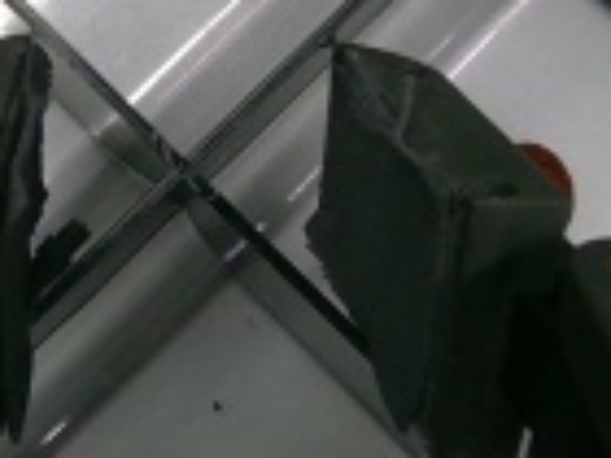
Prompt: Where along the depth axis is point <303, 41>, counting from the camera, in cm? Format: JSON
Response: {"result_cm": 11.6}

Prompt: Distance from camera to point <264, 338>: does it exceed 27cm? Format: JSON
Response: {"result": false}

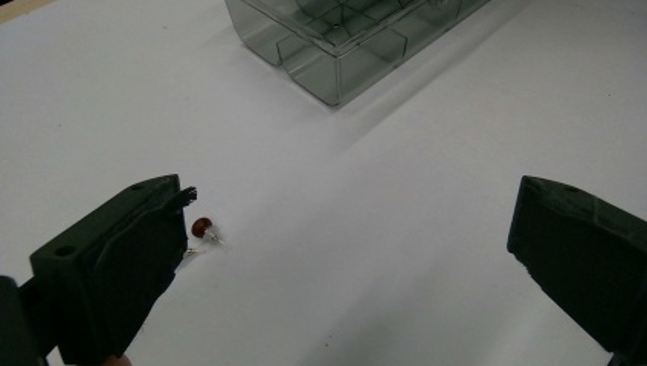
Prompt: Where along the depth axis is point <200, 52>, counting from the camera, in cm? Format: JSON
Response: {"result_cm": 26.7}

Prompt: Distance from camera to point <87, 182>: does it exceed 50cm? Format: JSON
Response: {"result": false}

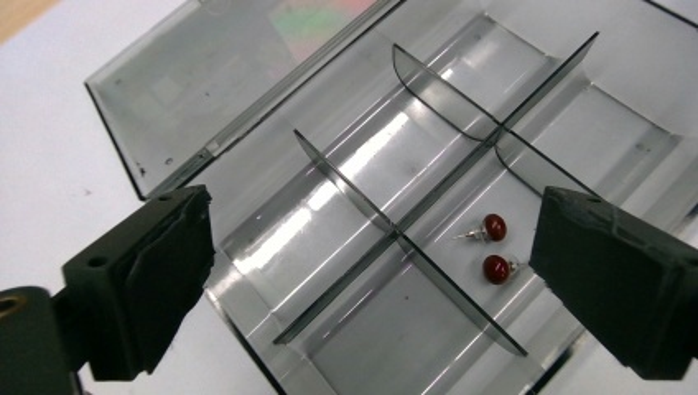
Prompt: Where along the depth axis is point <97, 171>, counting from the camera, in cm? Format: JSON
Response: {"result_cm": 18.7}

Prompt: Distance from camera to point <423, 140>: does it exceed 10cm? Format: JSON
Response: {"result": true}

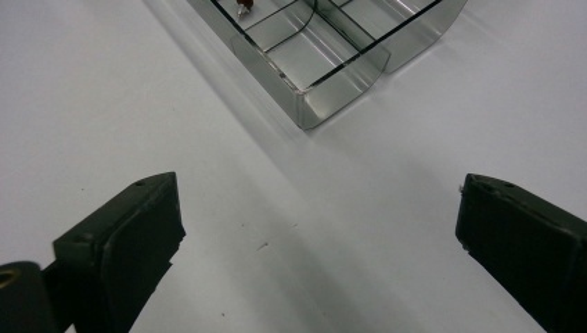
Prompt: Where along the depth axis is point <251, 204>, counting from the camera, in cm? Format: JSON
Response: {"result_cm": 15.9}

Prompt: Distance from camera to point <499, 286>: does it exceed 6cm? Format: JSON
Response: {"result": true}

